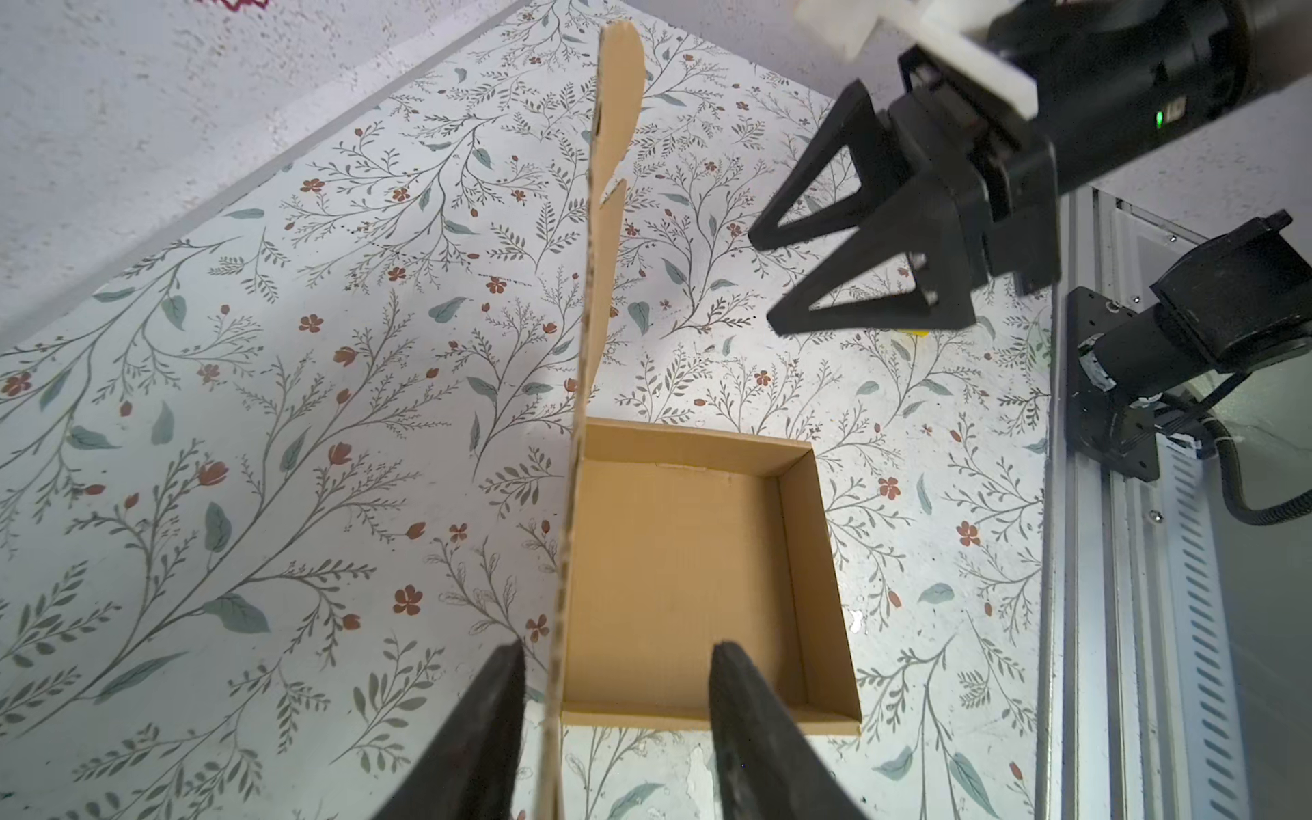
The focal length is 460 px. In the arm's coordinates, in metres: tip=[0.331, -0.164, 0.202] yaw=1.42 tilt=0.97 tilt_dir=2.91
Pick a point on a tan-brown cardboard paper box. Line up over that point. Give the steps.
Tan-brown cardboard paper box: at (694, 559)
Where the gripper would land: (586, 668)
Gap right in the picture ≈ 0.068 m
Gap up in the picture ≈ 0.058 m
Picture right, in the arm's axes = (cos(yaw), sin(yaw)) = (cos(1.42), sin(1.42)) = (0.150, 0.989)
Picture up, in the arm's axes = (-sin(yaw), cos(yaw)) = (-0.989, 0.150)
Move = gap right × picture right + gap up × picture up = 0.068 × (0.150, 0.989) + 0.058 × (-0.989, 0.150) = (-0.047, 0.076) m
New position = tip + move = (0.331, -0.164) + (-0.047, 0.076) = (0.284, -0.088) m
Distance to move = √((-0.047)² + 0.076²) = 0.089 m
Lined up before the move (within 0.02 m)? 0.089 ≥ 0.02, so no
